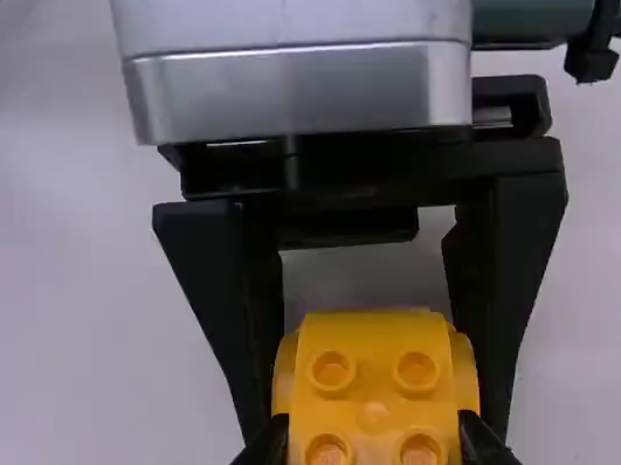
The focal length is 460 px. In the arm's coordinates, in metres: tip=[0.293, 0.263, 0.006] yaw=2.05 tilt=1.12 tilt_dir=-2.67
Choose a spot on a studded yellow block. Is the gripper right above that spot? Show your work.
Studded yellow block: at (373, 418)
Spot straight below the gripper: (377, 438)
Offset right in the picture ≈ -0.001 m
Offset up in the picture ≈ 0.002 m
Picture right, in the arm's axes = (cos(yaw), sin(yaw)) = (cos(2.05), sin(2.05)) = (-0.461, 0.887)
Picture up, in the arm's axes = (-sin(yaw), cos(yaw)) = (-0.887, -0.461)
Move = offset right × picture right + offset up × picture up = -0.001 × (-0.461, 0.887) + 0.002 × (-0.887, -0.461) = (-0.001, -0.002) m
Target = tip + move = (0.293, 0.263) + (-0.001, -0.002) = (0.292, 0.261) m
Distance to move = √((-0.001)² + (-0.002)²) = 0.002 m
Lined up (within 0.02 m)? 0.002 < 0.02, so yes
